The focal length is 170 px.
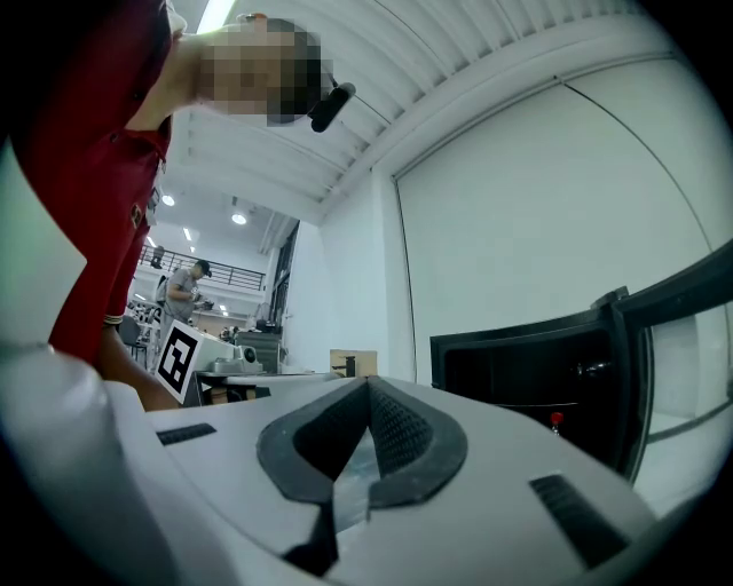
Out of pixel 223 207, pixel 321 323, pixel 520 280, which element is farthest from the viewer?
pixel 223 207

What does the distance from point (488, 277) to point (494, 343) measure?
681 millimetres

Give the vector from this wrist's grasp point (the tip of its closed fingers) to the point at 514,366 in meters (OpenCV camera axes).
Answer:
(0.319, 0.111, 0.173)

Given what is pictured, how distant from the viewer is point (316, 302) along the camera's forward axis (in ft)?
6.15

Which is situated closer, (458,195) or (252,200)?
(458,195)

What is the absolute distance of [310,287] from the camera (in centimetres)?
211.8

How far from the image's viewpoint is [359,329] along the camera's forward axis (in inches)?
47.23

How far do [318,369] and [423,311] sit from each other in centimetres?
114.5

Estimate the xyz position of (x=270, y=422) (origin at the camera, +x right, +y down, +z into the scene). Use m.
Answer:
(-0.034, 0.048, 0.047)

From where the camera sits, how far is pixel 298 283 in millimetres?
2599

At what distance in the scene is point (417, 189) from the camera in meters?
1.32

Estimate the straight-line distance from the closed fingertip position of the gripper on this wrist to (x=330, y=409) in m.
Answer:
0.04

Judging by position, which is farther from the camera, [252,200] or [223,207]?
[223,207]

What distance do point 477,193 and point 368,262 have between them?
88.3 centimetres

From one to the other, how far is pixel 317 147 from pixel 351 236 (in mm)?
1098

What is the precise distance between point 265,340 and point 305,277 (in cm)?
101.2

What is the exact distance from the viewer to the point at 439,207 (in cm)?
112.1

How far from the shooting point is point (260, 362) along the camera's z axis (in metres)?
1.64

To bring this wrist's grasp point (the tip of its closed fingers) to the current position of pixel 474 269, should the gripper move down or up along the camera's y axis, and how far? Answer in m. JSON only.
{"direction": "up", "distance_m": 0.162}

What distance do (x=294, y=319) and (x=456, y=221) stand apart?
2.32 meters

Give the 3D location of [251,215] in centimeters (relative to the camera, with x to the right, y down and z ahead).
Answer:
(-374.5, -238.5, 474.8)

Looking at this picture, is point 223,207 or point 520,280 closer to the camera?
point 520,280

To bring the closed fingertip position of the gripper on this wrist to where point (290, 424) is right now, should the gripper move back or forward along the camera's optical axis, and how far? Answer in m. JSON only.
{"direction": "back", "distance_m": 0.057}

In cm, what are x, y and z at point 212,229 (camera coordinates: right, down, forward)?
(-540.0, -208.9, 466.5)

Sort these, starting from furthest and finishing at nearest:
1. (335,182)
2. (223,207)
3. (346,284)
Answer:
(223,207) > (335,182) > (346,284)

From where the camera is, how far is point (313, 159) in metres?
1.66

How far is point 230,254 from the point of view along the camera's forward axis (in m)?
5.57
